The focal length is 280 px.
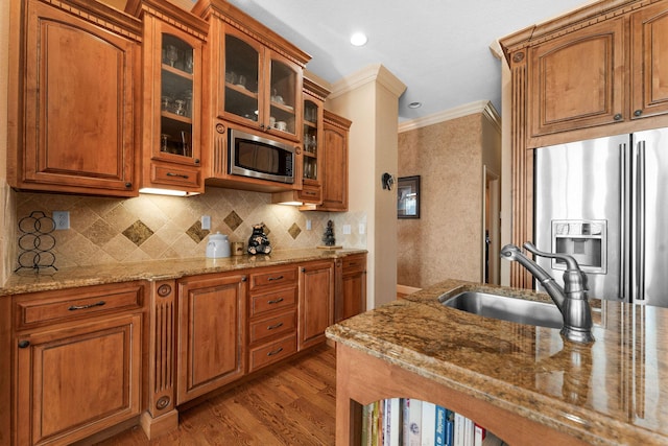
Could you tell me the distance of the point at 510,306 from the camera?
117 centimetres

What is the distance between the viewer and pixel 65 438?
52.9 inches

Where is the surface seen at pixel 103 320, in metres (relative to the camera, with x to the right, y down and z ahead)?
(-1.17, 0.50, 1.42)

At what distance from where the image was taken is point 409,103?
3.95 metres

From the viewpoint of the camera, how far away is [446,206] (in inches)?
169

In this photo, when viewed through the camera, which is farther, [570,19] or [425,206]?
[425,206]

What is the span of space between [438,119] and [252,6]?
3.12 meters

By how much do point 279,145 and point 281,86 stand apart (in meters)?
0.57

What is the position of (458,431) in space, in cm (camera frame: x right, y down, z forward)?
(27, 45, 60)

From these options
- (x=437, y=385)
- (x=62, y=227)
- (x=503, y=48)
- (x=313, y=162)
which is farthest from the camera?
(x=313, y=162)

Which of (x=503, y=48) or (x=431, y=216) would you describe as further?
(x=431, y=216)

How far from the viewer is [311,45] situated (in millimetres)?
2693

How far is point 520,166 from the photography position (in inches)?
79.8

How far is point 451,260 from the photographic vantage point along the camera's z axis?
13.9 ft

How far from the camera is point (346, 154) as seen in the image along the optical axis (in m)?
3.25

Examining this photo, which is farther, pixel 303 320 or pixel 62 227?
pixel 303 320

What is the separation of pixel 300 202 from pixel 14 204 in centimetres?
185

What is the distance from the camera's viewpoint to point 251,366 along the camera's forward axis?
2.02 metres

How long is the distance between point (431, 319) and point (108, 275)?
1.62 meters

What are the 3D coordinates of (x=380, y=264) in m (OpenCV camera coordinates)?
(0.52, 0.47, 3.14)

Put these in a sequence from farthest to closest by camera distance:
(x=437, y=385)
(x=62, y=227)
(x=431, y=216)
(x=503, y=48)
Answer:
(x=431, y=216) > (x=503, y=48) > (x=62, y=227) > (x=437, y=385)

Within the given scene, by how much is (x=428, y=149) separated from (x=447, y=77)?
137 cm

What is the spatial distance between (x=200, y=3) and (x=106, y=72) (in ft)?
2.77
